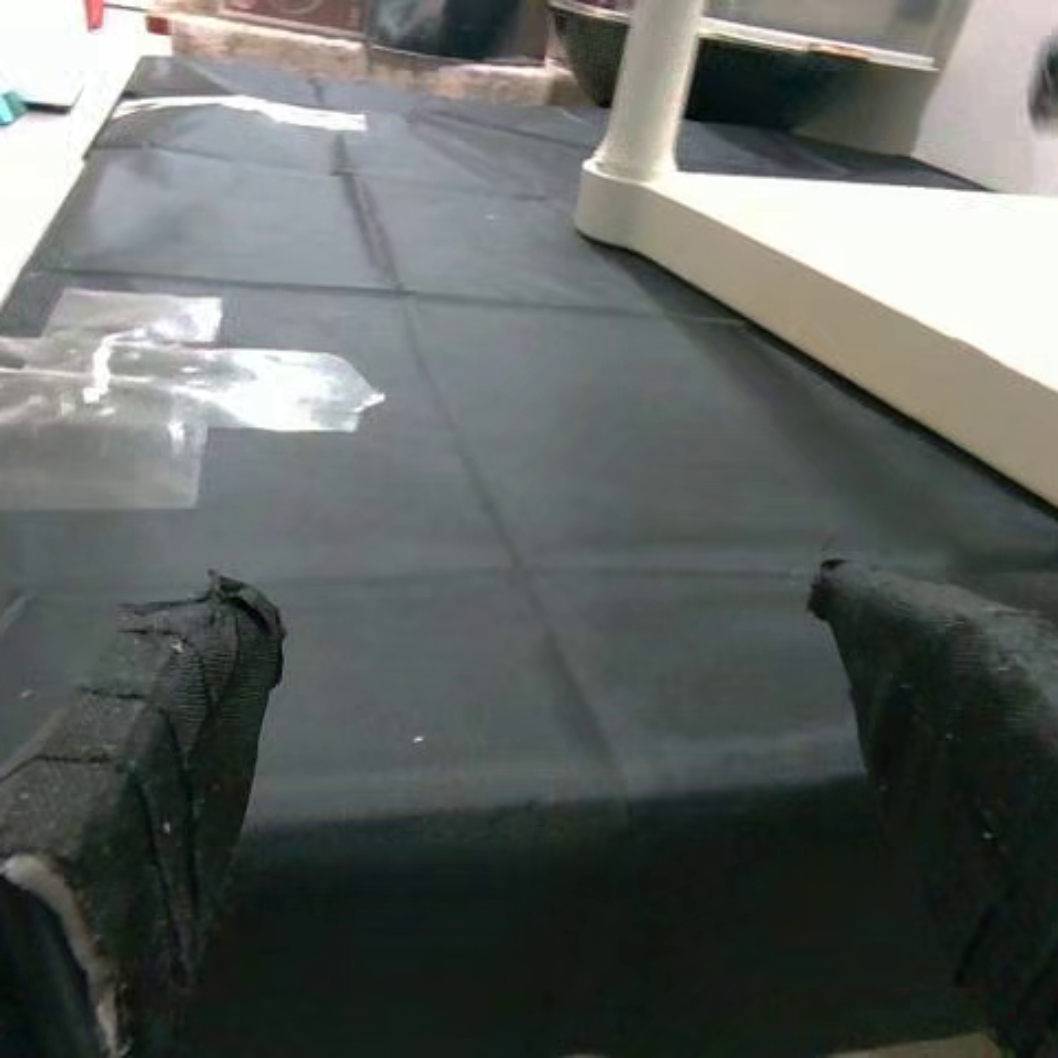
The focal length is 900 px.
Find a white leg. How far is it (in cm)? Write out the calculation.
Pixel: (635, 153)
Edges: (620, 81), (685, 94)
Apparent size = √((685 - 620)² + (94 - 81)²) = 66 px
Real size ≈ 3.6 cm
Distance from the camera = focal length · real size / apparent size = 900 · 3.6 / 66 = 49.1 cm
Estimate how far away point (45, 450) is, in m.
0.24
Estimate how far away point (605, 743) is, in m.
0.19
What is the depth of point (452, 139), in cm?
68.0
